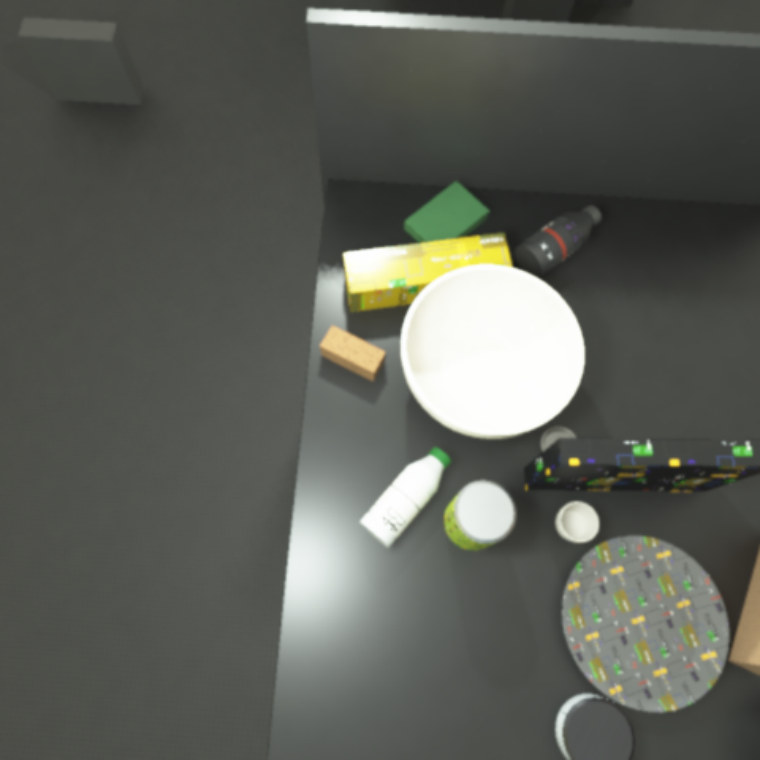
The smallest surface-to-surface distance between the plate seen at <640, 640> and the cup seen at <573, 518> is 1.5 cm.
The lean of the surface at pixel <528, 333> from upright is 45 degrees.
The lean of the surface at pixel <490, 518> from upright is 90 degrees.
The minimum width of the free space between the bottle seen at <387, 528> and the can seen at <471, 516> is 2.5 cm.
